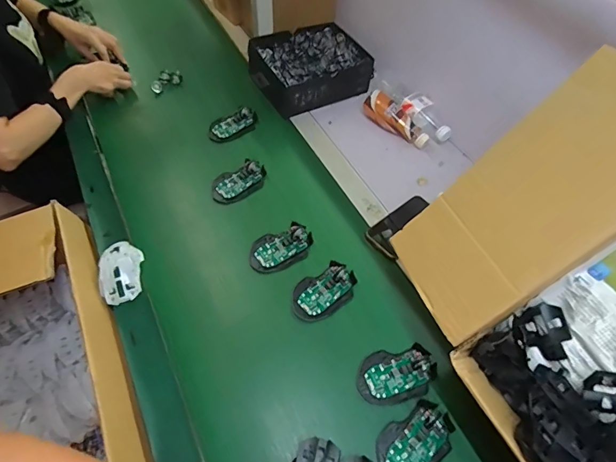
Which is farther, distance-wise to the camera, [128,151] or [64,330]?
[128,151]

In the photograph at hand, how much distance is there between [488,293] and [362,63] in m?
0.65

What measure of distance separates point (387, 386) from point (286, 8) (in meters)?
0.85

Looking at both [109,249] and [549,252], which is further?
[109,249]

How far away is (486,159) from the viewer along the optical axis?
520 millimetres

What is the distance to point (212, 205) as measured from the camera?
75.6 cm

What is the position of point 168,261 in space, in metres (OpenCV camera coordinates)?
(-0.234, 0.052, 0.678)

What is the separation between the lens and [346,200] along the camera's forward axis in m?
0.77

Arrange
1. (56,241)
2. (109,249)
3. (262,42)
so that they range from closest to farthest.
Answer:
(56,241) → (109,249) → (262,42)

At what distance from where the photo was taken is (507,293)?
0.45m

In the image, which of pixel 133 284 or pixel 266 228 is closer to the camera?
pixel 133 284

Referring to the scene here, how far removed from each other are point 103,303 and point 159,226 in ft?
0.53

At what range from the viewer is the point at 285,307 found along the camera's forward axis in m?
0.68

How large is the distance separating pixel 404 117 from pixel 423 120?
0.162 feet

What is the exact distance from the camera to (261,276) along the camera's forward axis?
2.232ft

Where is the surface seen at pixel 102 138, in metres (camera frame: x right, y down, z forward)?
(-0.421, -0.188, 0.826)

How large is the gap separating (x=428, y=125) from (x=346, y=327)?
19.02 inches

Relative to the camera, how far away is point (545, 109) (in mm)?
474

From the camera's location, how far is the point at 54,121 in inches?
30.77

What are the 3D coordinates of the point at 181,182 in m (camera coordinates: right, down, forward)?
(-0.245, -0.095, 0.784)

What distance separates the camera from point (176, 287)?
658 mm

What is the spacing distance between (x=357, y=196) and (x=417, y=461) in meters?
0.45

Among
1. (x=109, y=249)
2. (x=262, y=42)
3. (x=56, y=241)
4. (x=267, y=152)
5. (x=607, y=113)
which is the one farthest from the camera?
(x=262, y=42)
